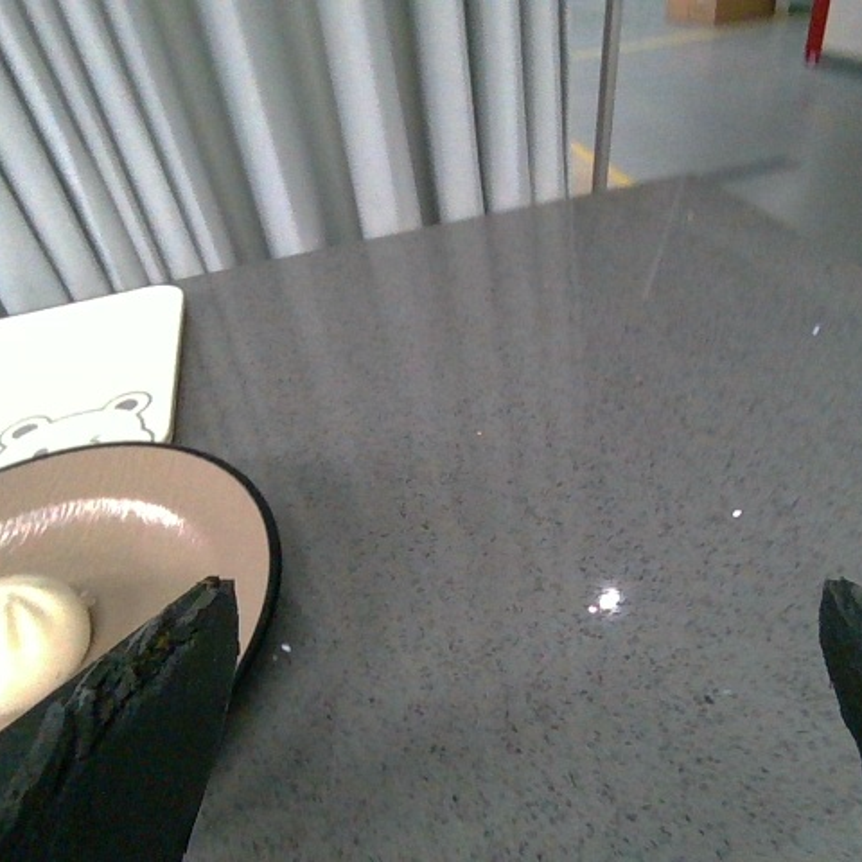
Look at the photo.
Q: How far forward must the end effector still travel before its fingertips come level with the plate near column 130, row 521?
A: 20.5 centimetres
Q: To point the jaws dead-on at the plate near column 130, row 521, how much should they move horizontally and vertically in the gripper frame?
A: left: 16.8 centimetres; down: 13.9 centimetres
